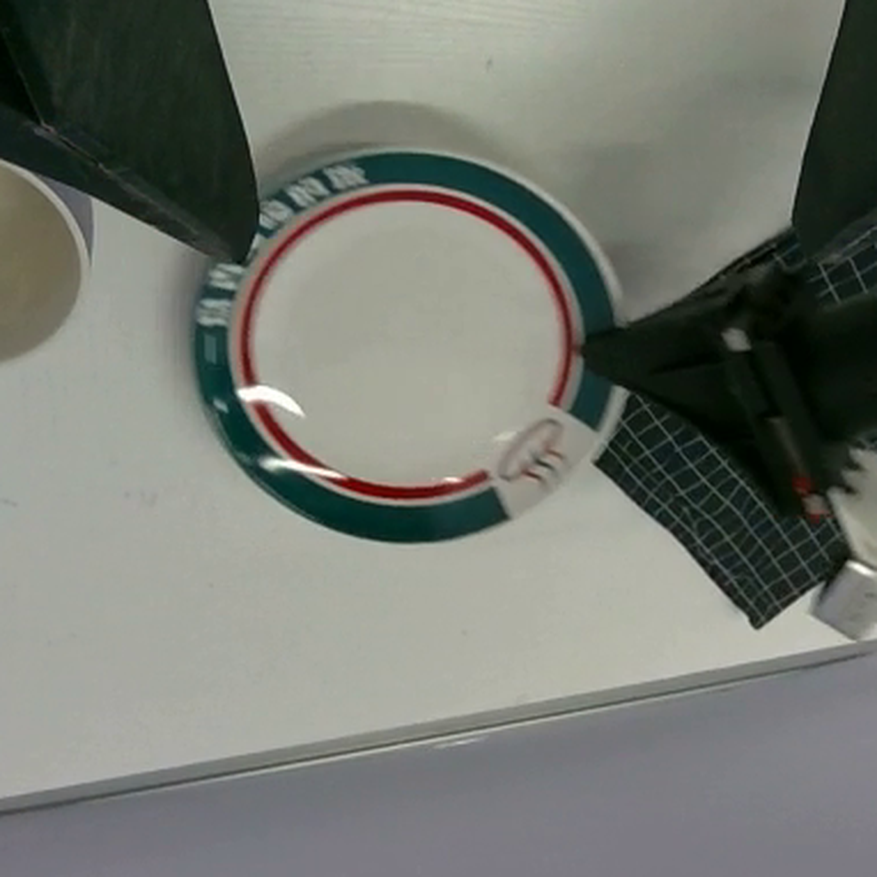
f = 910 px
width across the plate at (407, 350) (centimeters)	17.7
